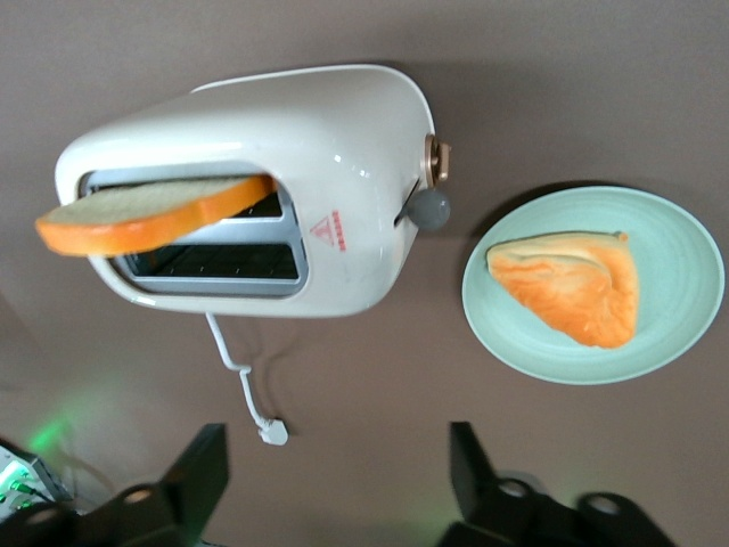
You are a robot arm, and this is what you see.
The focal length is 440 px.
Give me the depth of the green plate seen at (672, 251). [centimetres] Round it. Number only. 35
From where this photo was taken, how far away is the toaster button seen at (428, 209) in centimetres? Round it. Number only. 24
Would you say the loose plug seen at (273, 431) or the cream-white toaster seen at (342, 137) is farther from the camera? loose plug
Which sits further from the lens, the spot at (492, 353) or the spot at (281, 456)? spot at (281, 456)
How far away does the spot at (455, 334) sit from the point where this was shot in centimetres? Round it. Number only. 46
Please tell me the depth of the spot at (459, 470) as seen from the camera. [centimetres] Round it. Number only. 13
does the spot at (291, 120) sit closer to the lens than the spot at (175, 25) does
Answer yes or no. Yes.
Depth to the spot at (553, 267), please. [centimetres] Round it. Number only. 35
